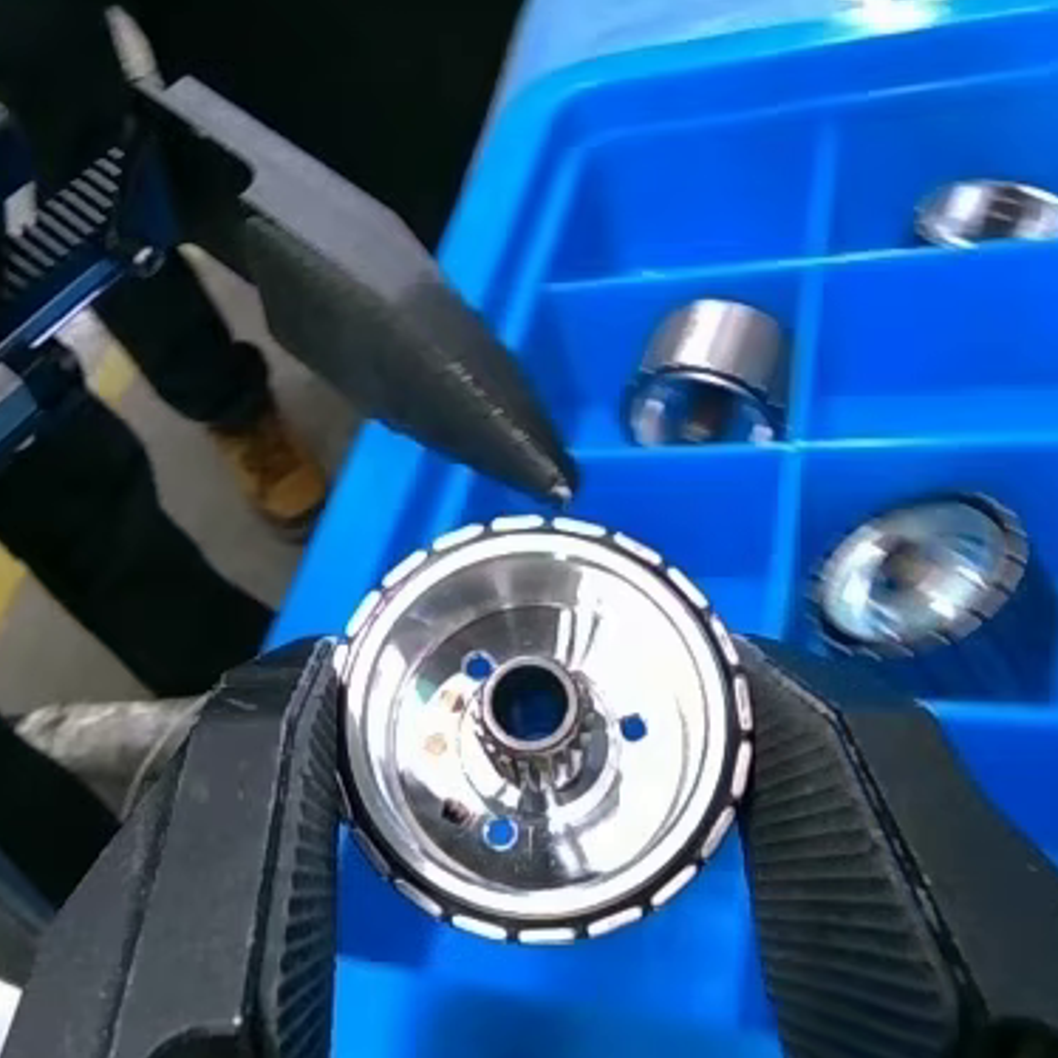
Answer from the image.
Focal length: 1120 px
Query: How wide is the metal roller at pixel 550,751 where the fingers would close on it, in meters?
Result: ~0.033 m
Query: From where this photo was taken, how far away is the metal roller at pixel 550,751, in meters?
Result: ~0.091 m
